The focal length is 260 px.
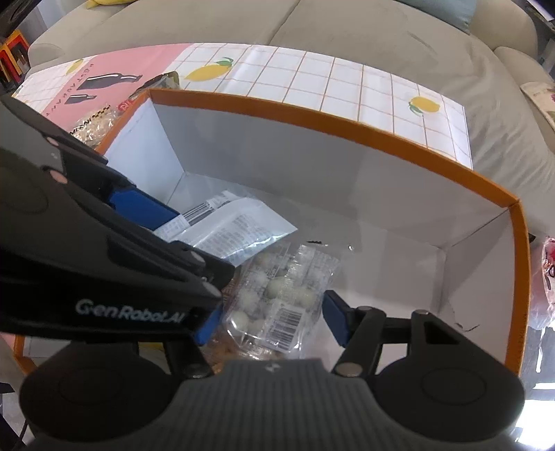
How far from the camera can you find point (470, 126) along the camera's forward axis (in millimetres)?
381

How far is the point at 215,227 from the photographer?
6.16 inches

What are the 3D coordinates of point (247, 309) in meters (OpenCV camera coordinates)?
(-0.014, 0.038, 0.130)

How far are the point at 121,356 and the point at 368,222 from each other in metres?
0.228

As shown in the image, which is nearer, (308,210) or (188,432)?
(188,432)

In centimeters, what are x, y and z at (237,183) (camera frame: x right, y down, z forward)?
(-3.7, -5.2, 25.5)

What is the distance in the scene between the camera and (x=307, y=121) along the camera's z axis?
0.152m

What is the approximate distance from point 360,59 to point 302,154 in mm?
338

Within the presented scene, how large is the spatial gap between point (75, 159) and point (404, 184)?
0.664 feet

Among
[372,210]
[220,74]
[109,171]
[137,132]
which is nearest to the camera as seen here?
[109,171]

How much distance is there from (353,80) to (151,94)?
29.9 centimetres

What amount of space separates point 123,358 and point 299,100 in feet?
1.102

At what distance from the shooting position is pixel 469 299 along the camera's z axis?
0.164m

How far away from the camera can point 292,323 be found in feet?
0.426

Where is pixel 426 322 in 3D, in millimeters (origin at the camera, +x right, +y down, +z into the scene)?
(54, 31, 78)

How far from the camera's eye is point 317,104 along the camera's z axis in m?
0.305

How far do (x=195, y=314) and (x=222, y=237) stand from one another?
0.254ft

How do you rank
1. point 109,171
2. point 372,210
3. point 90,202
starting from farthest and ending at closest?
point 372,210, point 109,171, point 90,202

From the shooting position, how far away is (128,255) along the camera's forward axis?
0.201 feet

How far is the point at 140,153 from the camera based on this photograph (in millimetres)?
182

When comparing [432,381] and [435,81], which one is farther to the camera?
[435,81]

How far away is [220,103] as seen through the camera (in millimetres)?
156

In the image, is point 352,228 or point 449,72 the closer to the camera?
point 352,228
